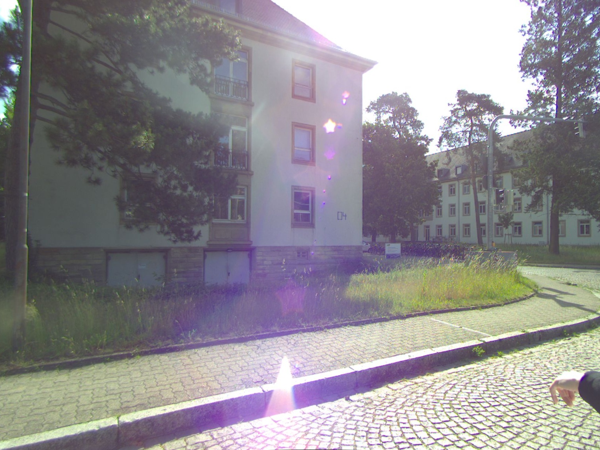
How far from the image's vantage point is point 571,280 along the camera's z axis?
13193 mm

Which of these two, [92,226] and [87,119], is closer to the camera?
[87,119]

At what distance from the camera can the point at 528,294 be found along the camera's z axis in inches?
367

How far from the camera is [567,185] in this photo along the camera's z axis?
2362 cm

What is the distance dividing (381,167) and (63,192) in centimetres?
2772

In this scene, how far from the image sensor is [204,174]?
12909 mm

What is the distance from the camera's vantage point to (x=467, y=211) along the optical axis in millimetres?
61411

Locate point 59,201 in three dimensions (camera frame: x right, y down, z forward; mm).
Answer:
(-9802, -937, 15599)

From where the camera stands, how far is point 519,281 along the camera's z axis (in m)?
10.7

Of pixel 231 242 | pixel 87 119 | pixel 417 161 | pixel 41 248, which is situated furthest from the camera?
pixel 417 161

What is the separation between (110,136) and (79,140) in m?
0.62

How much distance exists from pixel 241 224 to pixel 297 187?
13.0 feet

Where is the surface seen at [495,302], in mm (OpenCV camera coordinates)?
(4306, 1643, 7930)

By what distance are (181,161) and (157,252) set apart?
9.42m

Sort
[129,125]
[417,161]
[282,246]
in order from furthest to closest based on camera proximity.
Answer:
[417,161], [282,246], [129,125]

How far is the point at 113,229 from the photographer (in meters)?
16.5

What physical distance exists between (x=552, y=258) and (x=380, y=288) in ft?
69.8

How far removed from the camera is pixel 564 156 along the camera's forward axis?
2421 cm

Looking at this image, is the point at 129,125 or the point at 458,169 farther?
the point at 458,169

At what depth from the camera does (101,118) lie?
25.1 feet

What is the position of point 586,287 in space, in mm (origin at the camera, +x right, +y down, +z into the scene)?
(8945, 1882, 11095)

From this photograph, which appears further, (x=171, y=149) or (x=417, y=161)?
(x=417, y=161)

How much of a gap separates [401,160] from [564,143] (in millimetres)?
13800
